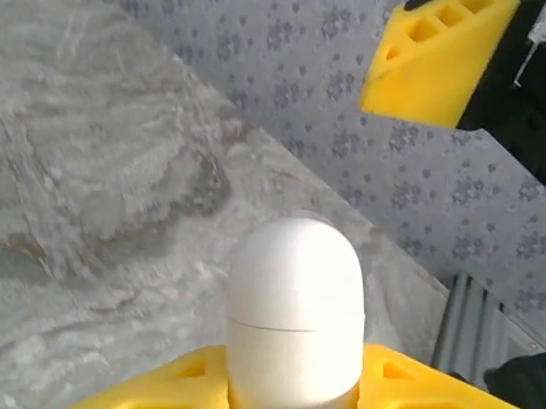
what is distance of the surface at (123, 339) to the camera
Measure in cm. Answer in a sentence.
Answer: Seen from the camera, the surface at (123, 339) lies at a depth of 39.8 cm.
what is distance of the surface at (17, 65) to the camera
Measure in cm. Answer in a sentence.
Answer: Seen from the camera, the surface at (17, 65) lies at a depth of 54.4 cm.
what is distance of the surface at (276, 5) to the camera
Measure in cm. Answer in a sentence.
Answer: Seen from the camera, the surface at (276, 5) lies at a depth of 72.0 cm.
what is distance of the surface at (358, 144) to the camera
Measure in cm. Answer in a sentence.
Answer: Seen from the camera, the surface at (358, 144) lies at a depth of 74.8 cm.
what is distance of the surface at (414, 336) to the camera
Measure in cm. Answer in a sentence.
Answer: Seen from the camera, the surface at (414, 336) lies at a depth of 58.8 cm.
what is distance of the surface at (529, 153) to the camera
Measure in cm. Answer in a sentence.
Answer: Seen from the camera, the surface at (529, 153) lies at a depth of 20.7 cm.
